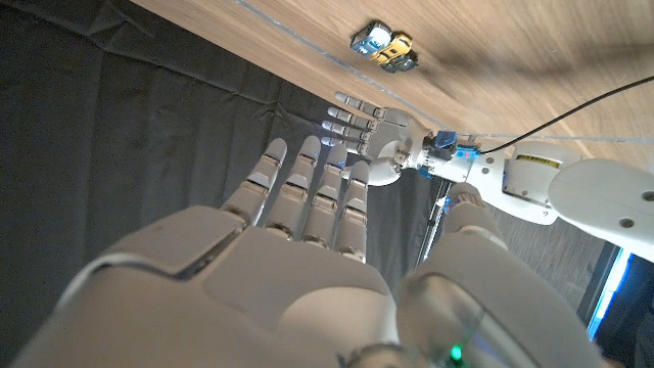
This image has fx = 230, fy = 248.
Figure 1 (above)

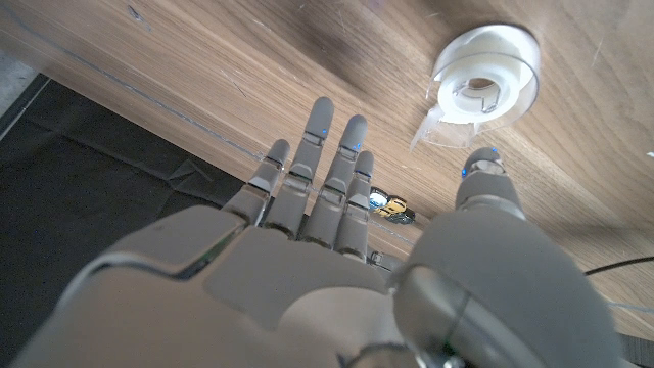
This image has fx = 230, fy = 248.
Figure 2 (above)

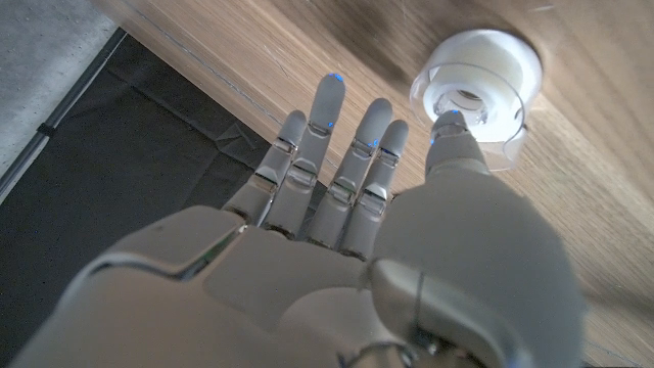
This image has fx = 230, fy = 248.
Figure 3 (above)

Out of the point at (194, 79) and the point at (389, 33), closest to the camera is the point at (389, 33).
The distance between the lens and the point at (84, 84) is 636 millimeters.
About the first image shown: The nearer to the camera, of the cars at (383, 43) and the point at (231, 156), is the cars at (383, 43).
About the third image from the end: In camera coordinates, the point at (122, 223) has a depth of 583 millimeters.
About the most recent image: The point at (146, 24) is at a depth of 435 millimeters.
